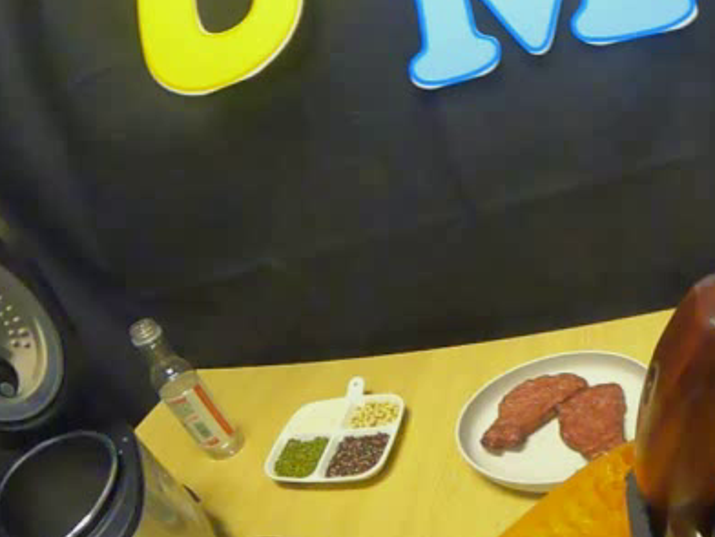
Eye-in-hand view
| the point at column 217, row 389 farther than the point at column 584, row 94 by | 27.2 cm |
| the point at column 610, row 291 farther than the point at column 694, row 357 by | 67.4 cm |
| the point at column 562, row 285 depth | 75.9 cm |
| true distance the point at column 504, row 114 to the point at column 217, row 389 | 64.8 cm |
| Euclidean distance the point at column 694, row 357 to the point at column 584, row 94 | 68.4 cm |
